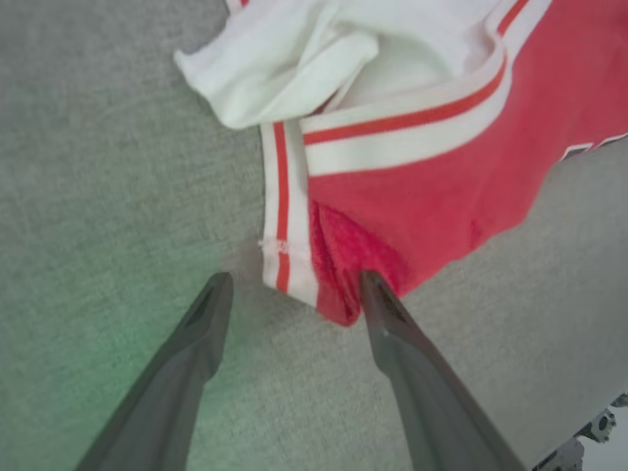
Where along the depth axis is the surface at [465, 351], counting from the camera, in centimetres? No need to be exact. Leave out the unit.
16
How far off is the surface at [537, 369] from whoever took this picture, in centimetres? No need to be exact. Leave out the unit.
18
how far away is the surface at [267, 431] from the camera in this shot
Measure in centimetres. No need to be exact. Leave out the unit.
13
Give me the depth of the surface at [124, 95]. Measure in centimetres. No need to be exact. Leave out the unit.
11
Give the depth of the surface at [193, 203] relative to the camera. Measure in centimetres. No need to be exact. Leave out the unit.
12
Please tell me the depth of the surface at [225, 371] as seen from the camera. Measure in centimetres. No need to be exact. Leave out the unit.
12
